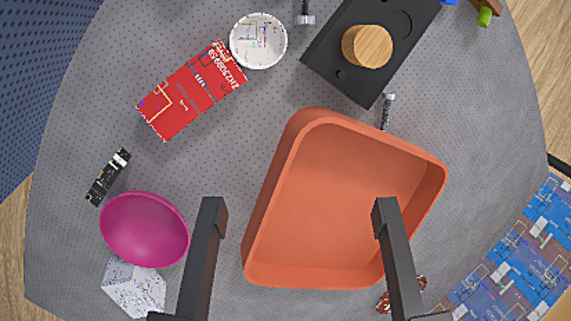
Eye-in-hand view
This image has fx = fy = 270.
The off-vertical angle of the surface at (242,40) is 89°.
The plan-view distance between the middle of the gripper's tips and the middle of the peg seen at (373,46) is 6 inches.
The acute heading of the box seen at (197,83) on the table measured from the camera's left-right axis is 32°.
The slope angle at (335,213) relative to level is 0°.
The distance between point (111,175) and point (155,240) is 6 inches.
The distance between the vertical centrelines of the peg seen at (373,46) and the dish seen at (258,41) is 5 inches.
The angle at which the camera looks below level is 62°.
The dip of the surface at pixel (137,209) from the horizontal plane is 1°.
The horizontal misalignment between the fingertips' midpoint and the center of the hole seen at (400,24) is 8 inches.
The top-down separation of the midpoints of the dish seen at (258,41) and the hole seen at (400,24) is 7 inches.
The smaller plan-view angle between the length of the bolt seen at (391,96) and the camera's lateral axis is 89°.
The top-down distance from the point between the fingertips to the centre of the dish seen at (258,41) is 3 inches.
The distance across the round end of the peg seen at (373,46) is 2 inches.
